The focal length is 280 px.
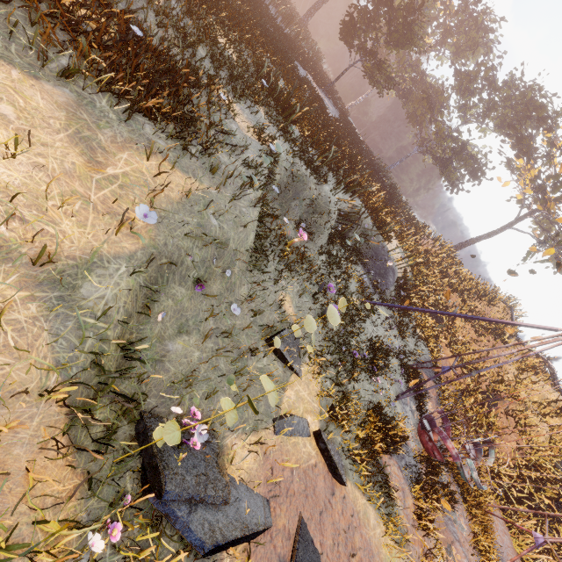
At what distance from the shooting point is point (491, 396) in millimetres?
15859

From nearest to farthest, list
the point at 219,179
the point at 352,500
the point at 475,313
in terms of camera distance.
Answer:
1. the point at 219,179
2. the point at 352,500
3. the point at 475,313

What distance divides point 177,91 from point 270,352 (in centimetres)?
523

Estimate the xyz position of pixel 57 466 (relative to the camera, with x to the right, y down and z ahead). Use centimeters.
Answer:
(-190, 157, 238)

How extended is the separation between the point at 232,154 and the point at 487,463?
14951 mm

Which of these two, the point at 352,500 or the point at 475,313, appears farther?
the point at 475,313

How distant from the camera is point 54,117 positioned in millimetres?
3242

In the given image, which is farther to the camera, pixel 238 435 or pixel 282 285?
pixel 282 285

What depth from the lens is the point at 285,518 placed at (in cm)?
437

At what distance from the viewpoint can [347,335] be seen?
29.6ft

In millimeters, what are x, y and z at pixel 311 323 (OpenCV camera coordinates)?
(513, 722, 4762)

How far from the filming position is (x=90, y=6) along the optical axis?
431cm

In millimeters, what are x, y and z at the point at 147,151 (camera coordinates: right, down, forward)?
(-1973, -1909, 4141)

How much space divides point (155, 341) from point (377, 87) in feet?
96.7

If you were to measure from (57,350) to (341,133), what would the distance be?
878 inches

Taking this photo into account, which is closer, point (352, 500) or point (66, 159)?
point (66, 159)

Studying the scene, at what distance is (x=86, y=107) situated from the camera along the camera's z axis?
3.65 m

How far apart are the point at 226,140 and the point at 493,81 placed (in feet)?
136

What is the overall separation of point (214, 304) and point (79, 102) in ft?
11.3

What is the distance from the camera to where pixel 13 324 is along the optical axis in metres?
2.24

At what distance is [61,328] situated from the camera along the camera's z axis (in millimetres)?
2438

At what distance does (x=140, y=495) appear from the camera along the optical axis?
2.99 meters

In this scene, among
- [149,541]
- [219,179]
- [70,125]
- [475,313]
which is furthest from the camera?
[475,313]
